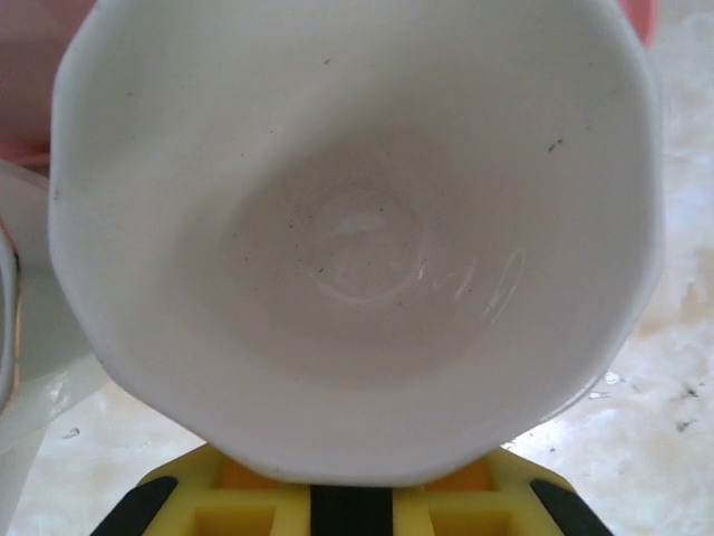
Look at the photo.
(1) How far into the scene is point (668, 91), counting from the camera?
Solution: About 8.3 inches
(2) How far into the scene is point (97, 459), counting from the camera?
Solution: About 7.4 inches
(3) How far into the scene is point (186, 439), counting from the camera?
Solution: About 7.5 inches
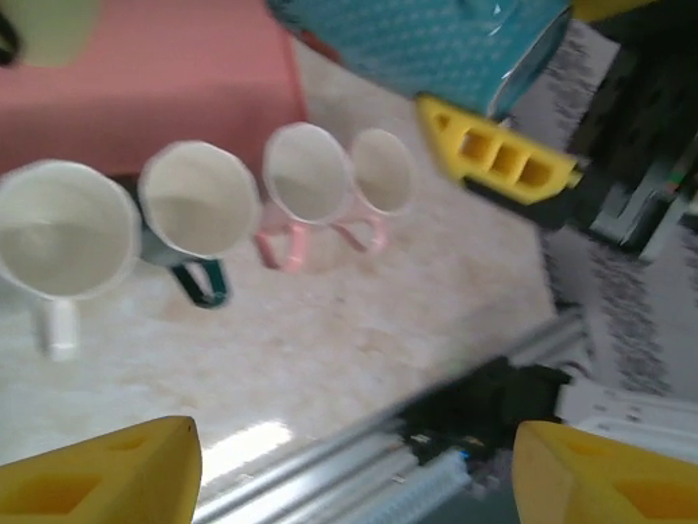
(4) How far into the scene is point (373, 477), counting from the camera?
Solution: About 22.2 inches
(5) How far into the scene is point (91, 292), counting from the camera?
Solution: About 12.7 inches
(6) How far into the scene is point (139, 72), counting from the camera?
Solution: About 18.4 inches
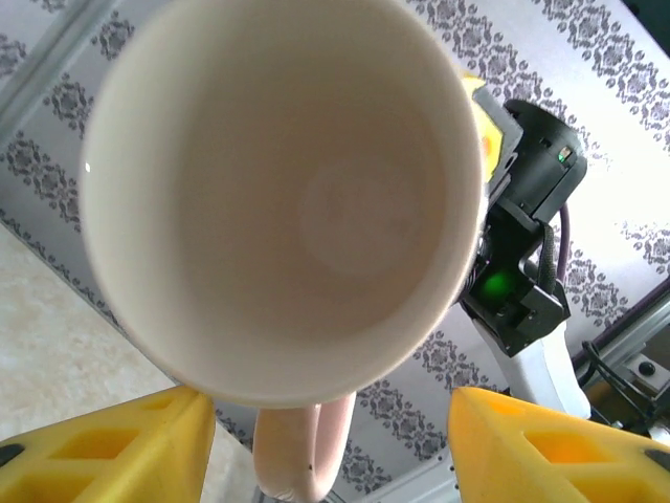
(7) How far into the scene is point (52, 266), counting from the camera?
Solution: About 29.5 inches
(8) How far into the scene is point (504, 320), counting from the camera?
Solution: About 11.2 inches
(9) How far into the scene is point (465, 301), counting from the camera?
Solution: About 12.4 inches
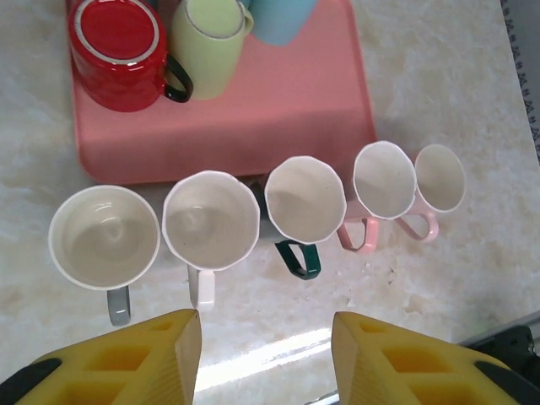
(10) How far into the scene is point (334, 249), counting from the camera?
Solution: About 17.3 inches
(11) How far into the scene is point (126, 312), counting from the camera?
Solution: About 10.6 inches
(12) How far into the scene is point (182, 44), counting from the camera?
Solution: About 12.6 inches
